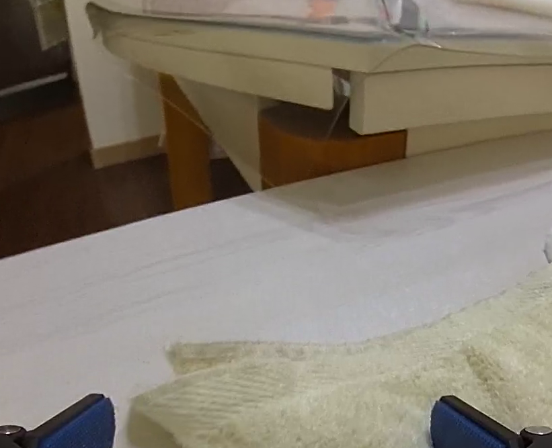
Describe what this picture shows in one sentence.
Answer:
A pale yellowish towel lies on a white surface between two blue-padded gripper fingertips, with a cream-coloured table and a dark floor behind.
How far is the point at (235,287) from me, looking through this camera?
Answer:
9.2 in.
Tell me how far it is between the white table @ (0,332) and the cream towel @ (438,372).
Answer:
7.8 in.
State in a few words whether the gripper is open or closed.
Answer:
It is wide open.
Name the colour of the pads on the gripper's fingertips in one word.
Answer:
Blue
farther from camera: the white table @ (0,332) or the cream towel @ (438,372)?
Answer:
The white table.
